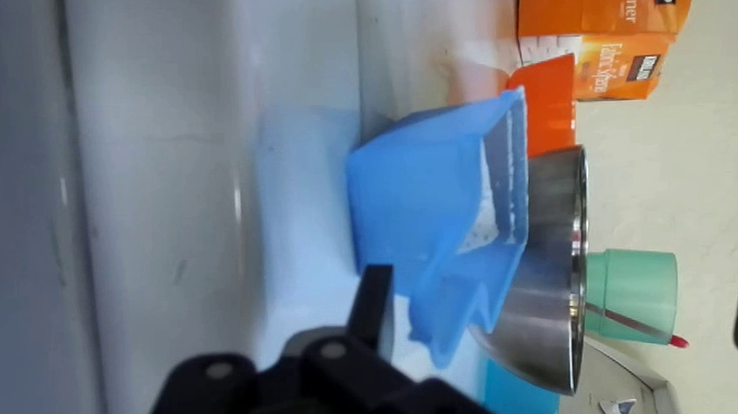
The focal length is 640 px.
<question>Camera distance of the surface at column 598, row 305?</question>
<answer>Roughly 0.547 metres from the viewpoint.</answer>
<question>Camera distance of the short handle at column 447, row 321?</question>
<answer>Roughly 0.175 metres from the viewpoint.</answer>
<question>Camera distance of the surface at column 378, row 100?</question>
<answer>Roughly 0.218 metres from the viewpoint.</answer>
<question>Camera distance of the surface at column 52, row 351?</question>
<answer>Roughly 0.154 metres from the viewpoint.</answer>
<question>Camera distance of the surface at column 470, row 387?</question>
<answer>Roughly 0.365 metres from the viewpoint.</answer>
